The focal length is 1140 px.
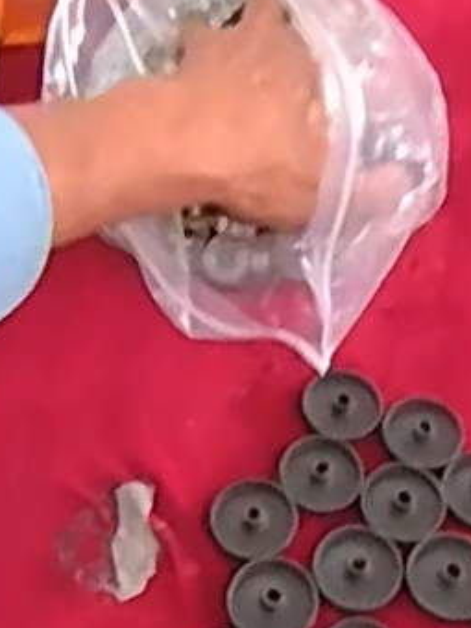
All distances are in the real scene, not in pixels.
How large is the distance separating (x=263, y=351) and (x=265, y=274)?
0.118 ft

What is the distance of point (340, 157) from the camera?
0.429 metres

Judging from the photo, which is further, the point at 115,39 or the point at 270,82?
the point at 115,39

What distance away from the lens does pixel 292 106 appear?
47.9cm

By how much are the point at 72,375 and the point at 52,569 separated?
0.277 ft

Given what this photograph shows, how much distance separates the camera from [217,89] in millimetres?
471

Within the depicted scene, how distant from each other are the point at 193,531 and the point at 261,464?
4.1cm

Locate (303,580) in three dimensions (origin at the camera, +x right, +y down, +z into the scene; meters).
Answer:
(0.026, 0.101, 0.439)

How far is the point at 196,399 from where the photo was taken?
1.597 feet

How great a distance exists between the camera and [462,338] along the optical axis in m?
0.512

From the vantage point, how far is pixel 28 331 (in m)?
0.505

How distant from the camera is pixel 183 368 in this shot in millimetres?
492

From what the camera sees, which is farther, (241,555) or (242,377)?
(242,377)

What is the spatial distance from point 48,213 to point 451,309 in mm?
207

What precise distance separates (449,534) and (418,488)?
0.022 m

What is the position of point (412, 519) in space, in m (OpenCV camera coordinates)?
(0.070, 0.081, 0.452)

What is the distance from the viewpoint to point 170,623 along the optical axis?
433 mm

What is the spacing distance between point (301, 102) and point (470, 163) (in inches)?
4.83

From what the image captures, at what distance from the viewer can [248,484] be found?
460 millimetres

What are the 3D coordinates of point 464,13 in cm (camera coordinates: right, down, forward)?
(13.4, -17.5, 65.2)

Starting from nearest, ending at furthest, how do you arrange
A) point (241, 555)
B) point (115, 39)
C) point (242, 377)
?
point (241, 555)
point (242, 377)
point (115, 39)

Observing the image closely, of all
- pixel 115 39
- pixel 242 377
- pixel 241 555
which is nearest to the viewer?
pixel 241 555
